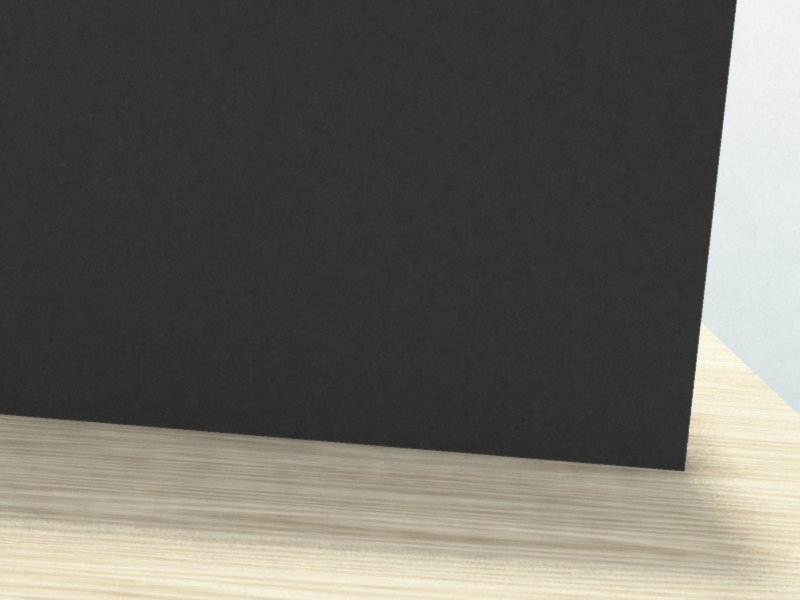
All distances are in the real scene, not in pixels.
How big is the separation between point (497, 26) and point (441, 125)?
1.51 inches

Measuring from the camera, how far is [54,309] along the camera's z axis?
676 mm

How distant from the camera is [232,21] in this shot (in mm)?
660

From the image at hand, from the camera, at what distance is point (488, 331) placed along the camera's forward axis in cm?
67.7

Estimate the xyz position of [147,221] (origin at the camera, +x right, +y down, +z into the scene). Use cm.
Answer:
(-8.7, -2.7, 67.1)

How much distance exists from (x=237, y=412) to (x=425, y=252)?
0.086 metres

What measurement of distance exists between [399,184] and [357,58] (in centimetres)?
4.5

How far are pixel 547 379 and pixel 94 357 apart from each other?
6.21 inches

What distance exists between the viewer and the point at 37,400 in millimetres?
681

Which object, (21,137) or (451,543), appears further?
(21,137)

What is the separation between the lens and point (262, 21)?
0.660m

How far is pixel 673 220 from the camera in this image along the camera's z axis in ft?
2.202

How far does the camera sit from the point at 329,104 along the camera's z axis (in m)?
0.665

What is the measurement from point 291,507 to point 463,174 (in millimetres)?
141

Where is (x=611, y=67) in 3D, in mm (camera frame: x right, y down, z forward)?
(72, -79, 663)

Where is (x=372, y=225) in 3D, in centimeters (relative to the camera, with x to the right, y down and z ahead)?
(-0.9, -2.6, 67.1)

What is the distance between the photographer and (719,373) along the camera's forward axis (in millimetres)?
880

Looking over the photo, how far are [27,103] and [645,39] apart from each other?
0.211 m

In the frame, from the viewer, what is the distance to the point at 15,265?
67.3 centimetres

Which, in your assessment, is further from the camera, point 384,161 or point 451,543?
point 384,161
